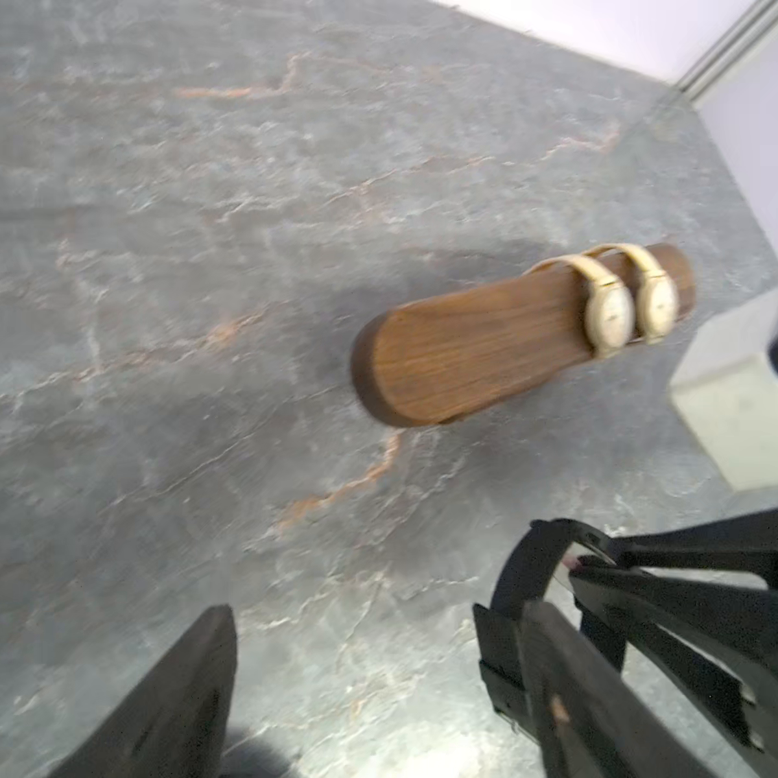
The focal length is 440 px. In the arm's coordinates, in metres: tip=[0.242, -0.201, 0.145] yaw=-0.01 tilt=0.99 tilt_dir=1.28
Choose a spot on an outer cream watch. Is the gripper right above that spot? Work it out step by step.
Outer cream watch: at (609, 306)
Where the gripper would land: (263, 624)
Gap right in the picture ≈ 0.145 m
Gap up in the picture ≈ 0.137 m
Picture right, in the arm's axes = (cos(yaw), sin(yaw)) = (cos(-0.01), sin(-0.01)) = (1.000, -0.010)
Picture up, in the arm's axes = (-sin(yaw), cos(yaw)) = (0.010, 1.000)
Move = gap right × picture right + gap up × picture up = 0.145 × (1.000, -0.010) + 0.137 × (0.010, 1.000) = (0.146, 0.136) m
Goal = tip + move = (0.242, -0.201) + (0.146, 0.136) = (0.388, -0.065) m
Length of the move = √(0.146² + 0.136²) = 0.200 m
Lined up (within 0.02 m)? 0.200 ≥ 0.02, so no
